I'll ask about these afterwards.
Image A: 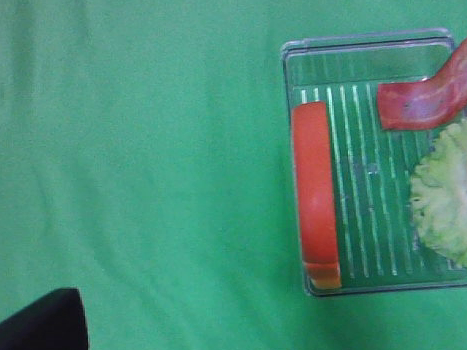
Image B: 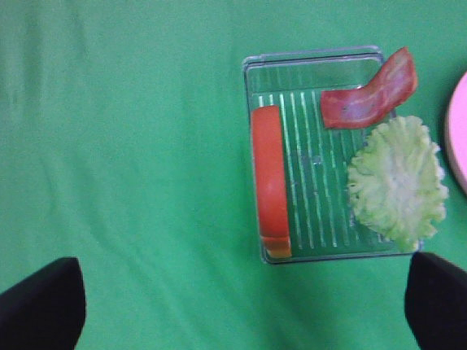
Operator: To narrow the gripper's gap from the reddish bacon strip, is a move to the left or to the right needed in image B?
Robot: right
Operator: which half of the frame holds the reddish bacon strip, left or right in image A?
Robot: right
